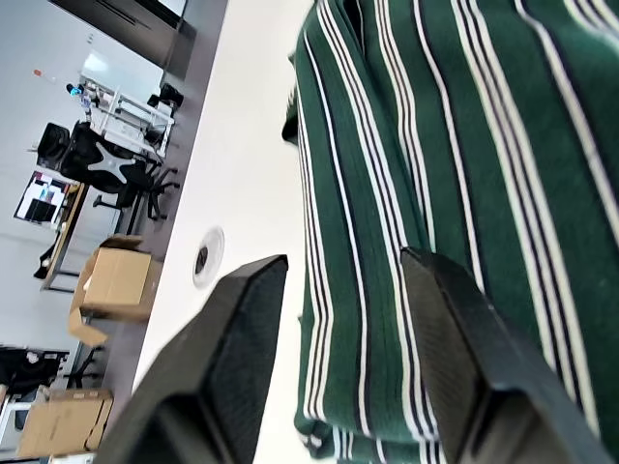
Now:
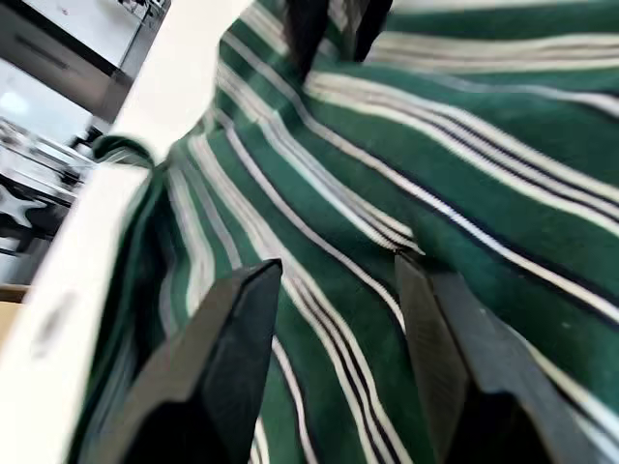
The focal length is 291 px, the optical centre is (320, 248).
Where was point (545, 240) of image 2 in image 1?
moved
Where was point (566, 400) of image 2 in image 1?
on the gripper
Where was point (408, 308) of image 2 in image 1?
on the gripper
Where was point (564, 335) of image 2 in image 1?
on the gripper
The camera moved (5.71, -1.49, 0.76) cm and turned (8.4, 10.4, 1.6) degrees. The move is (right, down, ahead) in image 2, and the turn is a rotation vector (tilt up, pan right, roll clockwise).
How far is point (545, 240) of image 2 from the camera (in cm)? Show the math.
Match in image 1: it moved, so can't triangulate
Depth by eye ≈ 7.6 cm
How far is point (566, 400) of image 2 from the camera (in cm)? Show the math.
Match in image 1: it moves with the camera, so can't triangulate
Depth by eye ≈ 6.6 cm
